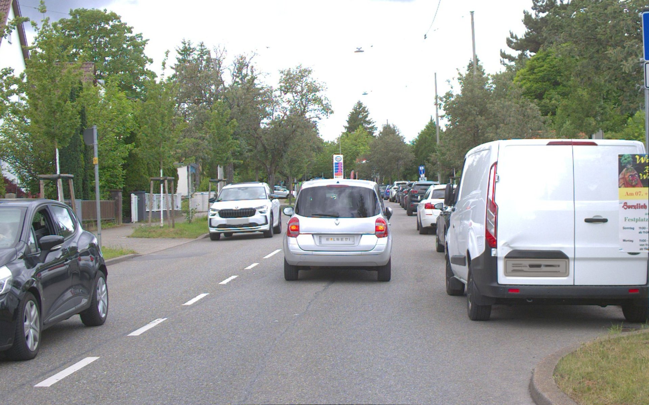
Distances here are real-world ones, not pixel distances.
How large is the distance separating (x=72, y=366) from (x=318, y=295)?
21.4 ft

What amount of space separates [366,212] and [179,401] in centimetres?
888

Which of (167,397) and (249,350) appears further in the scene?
(249,350)

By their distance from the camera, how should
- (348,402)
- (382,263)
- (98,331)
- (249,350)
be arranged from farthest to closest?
(382,263), (98,331), (249,350), (348,402)

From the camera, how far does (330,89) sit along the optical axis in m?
72.2

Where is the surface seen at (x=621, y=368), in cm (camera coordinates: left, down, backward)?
(-237, 134, -918)

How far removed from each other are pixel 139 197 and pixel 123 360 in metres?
38.6

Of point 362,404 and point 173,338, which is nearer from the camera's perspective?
point 362,404

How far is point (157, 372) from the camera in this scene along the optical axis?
9.41 m

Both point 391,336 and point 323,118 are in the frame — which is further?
point 323,118

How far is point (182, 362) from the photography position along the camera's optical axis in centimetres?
1012

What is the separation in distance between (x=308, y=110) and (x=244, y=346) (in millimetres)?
58483

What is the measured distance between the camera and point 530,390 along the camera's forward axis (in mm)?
8595

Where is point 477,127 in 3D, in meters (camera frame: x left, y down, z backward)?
(-6.92, -3.16, -51.61)

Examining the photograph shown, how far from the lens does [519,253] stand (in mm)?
11853

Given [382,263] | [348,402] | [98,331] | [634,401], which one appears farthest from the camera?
[382,263]

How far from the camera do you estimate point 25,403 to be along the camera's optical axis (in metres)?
8.09

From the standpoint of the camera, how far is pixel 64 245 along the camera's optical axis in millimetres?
10914

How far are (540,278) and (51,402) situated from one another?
18.3ft

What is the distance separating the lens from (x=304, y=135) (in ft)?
235

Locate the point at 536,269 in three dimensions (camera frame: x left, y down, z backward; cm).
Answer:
(-219, 72, -1185)

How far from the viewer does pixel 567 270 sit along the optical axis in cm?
1185

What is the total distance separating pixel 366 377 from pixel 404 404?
1.29m
